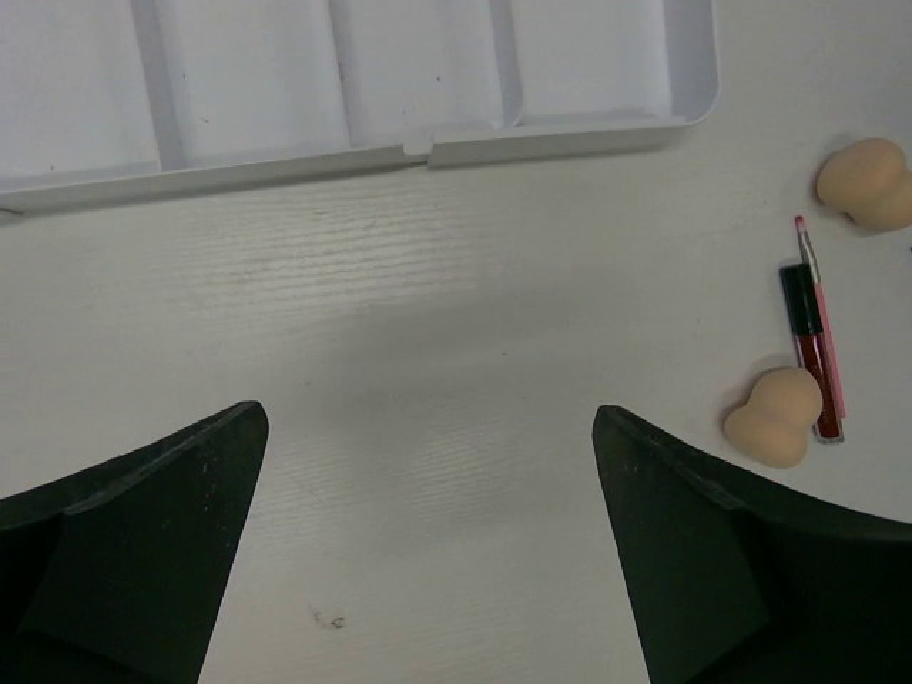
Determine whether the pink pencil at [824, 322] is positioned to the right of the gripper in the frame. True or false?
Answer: True.
